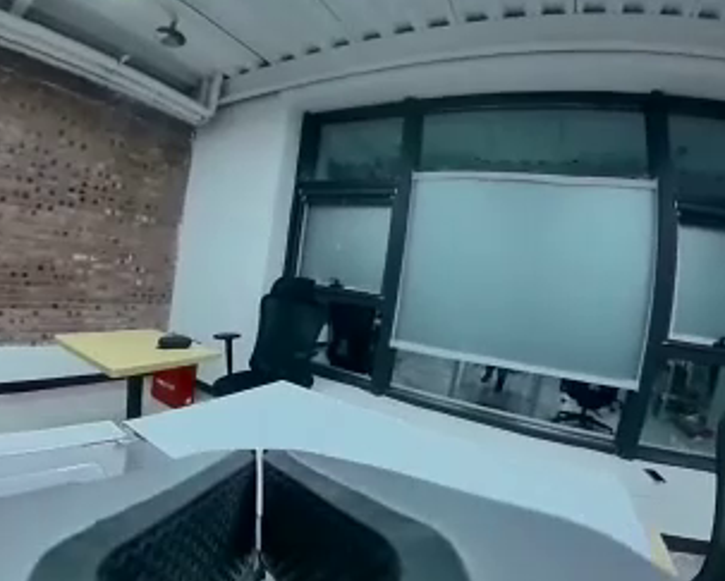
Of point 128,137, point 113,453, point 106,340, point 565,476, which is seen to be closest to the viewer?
point 113,453

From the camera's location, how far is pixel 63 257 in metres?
2.20

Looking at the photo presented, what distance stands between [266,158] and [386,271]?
1.39 m

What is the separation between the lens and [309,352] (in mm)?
2389

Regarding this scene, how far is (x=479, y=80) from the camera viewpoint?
234.3 centimetres

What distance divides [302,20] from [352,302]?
213.1 cm

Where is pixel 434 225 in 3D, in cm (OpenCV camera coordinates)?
(53.6, -46.8, 270.9)

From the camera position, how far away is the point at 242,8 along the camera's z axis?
1982mm

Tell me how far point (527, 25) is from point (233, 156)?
2528mm

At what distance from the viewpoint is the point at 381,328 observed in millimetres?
2774

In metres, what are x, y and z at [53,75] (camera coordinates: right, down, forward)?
(-2.255, -1.691, 1.829)

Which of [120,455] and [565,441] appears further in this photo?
[565,441]

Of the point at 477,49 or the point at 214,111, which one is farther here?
the point at 214,111

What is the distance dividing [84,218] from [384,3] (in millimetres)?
2757

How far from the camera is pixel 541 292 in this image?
2.42 meters

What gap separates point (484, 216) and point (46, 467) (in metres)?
2.70

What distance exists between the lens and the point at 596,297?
228.1 centimetres

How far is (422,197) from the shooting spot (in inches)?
108.13

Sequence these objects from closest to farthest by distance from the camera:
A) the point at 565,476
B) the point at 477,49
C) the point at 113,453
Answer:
the point at 113,453 < the point at 565,476 < the point at 477,49

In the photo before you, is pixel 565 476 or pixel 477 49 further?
pixel 477 49

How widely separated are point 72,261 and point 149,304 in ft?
2.97

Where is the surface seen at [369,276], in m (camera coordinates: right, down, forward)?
(0.059, -0.110, 2.885)

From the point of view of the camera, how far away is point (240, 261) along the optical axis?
2.96 meters
